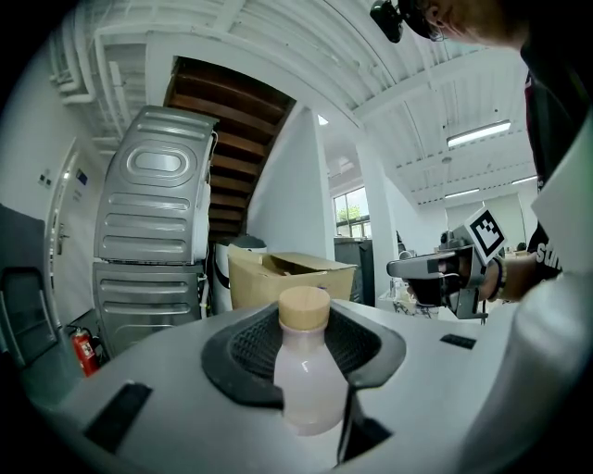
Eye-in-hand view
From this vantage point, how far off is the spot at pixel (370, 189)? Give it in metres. 1.59 m
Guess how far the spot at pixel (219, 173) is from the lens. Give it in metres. 1.55 m
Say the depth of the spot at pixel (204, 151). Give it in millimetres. 595 mm
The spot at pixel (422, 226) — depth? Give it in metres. 4.64 m
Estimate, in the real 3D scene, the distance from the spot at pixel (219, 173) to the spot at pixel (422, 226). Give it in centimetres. 688 cm
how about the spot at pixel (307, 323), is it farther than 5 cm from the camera yes
